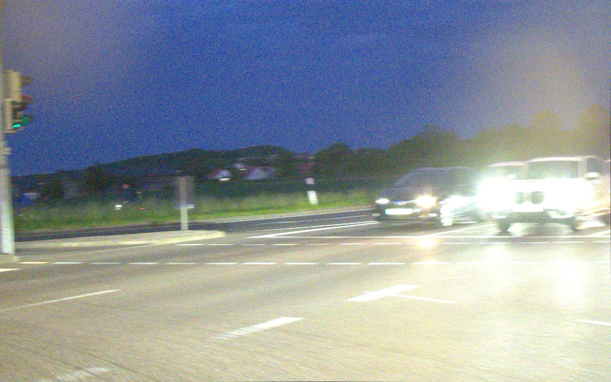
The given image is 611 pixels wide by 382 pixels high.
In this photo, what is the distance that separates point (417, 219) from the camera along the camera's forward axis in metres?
25.8

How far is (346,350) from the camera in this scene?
9272 mm

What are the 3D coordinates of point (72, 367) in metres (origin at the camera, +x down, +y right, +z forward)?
(1.46, -1.88, 8.88)

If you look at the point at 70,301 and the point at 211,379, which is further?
the point at 70,301

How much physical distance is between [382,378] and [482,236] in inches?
597

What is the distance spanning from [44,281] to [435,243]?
823 cm

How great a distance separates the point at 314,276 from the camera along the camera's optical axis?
1567cm

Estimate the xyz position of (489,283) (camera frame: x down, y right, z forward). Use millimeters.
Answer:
(1233, 2413, 14117)

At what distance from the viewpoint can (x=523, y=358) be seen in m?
8.68

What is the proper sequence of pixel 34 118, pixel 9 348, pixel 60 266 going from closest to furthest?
pixel 9 348
pixel 60 266
pixel 34 118

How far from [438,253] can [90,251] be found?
679 centimetres

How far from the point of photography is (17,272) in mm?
17448

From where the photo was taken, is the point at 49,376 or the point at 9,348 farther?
the point at 9,348

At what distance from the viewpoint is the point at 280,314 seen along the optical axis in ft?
38.5

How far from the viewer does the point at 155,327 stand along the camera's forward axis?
11.1 m

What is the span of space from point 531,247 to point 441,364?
11.4 m

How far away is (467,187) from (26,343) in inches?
702

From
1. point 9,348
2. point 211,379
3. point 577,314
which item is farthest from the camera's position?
point 577,314

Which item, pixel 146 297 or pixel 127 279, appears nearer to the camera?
pixel 146 297

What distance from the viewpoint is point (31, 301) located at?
1344 cm

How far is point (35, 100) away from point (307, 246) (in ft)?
19.3

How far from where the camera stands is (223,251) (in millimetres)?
20642

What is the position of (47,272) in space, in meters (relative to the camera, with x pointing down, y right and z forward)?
(1.33, -4.06, 17.29)
